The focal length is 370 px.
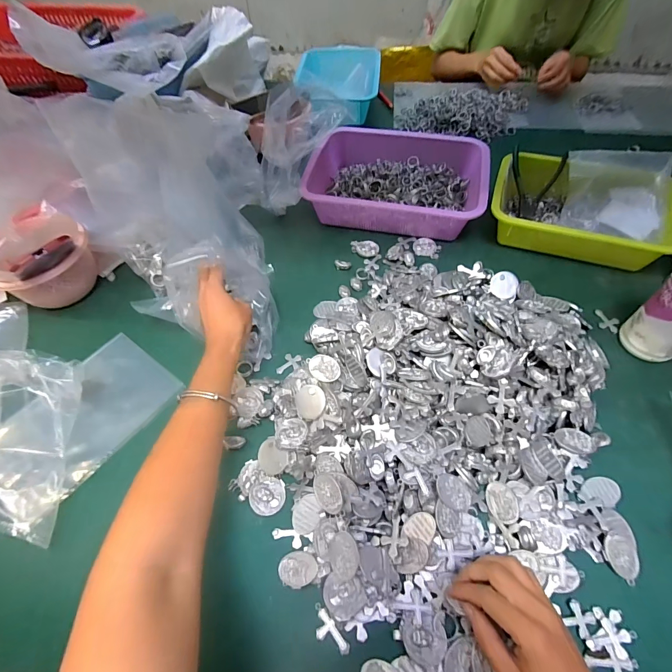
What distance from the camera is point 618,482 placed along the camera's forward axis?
410mm

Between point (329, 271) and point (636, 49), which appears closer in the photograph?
point (329, 271)

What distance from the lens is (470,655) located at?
0.321 metres

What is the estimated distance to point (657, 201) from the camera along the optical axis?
57.1cm

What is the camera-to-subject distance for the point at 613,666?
31.7 cm

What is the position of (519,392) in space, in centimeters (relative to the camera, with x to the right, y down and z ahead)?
(21.1, 6.5, 42.5)

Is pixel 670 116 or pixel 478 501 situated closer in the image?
pixel 478 501

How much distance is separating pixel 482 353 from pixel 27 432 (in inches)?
22.05

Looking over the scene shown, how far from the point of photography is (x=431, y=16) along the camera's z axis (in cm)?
140.7

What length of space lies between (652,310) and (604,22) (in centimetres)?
93.1

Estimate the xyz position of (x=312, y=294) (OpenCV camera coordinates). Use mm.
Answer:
(-37, -66, 584)

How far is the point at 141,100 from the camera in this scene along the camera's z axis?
63.7 cm

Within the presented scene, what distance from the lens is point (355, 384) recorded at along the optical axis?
44.8 cm

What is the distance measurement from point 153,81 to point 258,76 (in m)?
0.295

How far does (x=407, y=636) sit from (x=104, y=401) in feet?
1.456

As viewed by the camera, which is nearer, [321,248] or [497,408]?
[497,408]

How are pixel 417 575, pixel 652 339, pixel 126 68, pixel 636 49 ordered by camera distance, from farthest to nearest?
pixel 636 49 → pixel 126 68 → pixel 652 339 → pixel 417 575

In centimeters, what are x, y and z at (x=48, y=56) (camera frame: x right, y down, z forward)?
(-47.6, -46.4, 61.1)

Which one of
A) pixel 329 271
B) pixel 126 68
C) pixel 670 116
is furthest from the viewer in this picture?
pixel 670 116

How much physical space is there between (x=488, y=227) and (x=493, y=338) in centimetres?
29.6

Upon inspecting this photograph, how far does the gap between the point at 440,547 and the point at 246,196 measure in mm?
648

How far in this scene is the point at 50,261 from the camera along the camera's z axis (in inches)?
19.29

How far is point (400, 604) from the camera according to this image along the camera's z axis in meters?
0.345
